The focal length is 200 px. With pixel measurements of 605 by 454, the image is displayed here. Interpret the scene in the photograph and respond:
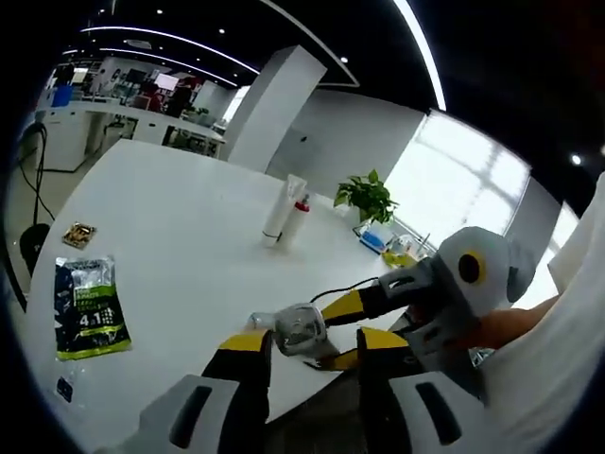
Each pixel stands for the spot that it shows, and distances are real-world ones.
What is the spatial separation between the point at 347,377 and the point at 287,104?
329.1 cm

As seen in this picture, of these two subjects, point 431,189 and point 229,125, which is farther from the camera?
point 229,125

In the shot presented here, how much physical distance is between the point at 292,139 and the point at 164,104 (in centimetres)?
308.0

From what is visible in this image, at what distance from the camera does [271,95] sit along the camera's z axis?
2334 mm

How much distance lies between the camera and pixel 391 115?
8.245ft

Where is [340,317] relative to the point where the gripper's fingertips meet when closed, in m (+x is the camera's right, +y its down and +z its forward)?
(0.028, 0.017, 0.036)

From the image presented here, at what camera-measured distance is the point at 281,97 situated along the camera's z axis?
2.443 meters

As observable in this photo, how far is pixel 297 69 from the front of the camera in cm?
220.9

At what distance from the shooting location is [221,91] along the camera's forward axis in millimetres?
4407

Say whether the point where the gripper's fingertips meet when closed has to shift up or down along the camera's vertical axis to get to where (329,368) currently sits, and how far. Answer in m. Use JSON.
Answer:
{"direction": "down", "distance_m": 0.059}

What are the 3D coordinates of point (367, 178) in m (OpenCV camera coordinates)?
(0.384, -0.410, 1.288)

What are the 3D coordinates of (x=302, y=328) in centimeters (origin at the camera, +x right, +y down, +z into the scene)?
(-0.6, 6.1, 12.4)

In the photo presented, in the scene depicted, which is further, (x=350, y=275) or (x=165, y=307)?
(x=350, y=275)

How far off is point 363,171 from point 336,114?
1301 millimetres

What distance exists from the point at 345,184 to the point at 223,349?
1300 mm

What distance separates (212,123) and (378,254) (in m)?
3.912

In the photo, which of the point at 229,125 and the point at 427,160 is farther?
the point at 229,125

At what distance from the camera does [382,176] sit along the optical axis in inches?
103.34

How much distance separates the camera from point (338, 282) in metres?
0.532

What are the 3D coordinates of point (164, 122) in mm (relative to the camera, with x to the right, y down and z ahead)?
(-1601, -1267, 1465)

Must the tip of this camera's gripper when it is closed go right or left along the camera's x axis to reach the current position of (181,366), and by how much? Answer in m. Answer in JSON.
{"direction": "left", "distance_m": 0.140}

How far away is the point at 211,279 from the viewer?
29.8 cm

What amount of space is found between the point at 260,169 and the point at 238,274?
3092mm

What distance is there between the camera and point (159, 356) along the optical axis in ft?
0.466

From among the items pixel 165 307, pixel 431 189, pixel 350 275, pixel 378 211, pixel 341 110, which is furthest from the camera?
pixel 341 110

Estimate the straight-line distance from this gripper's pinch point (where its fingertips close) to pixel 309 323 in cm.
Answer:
0.7

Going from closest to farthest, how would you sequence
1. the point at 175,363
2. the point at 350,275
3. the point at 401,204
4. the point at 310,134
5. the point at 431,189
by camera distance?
the point at 175,363 → the point at 350,275 → the point at 431,189 → the point at 401,204 → the point at 310,134
